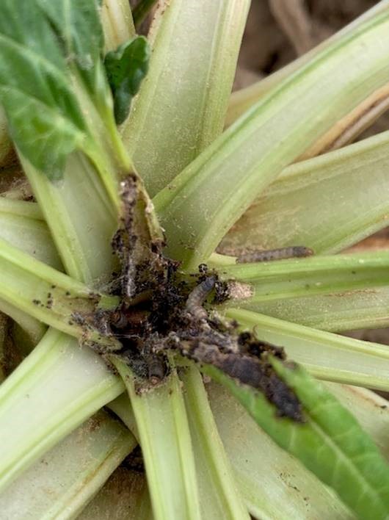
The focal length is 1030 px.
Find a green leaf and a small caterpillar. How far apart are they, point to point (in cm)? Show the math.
Green leaf: at (126, 73), depth ≈ 14.7 cm
Small caterpillar: at (274, 254), depth ≈ 16.6 cm
Offset across the image ≈ 3.4 cm
Depth offset = 16.6 - 14.7 = 1.9 cm
Straight-line distance = √(offset across the image² + depth offset²) = √(3.4² + 1.9²) = 3.9 cm
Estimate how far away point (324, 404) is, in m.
0.133
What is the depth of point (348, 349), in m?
0.150
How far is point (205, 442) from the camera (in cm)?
15.0
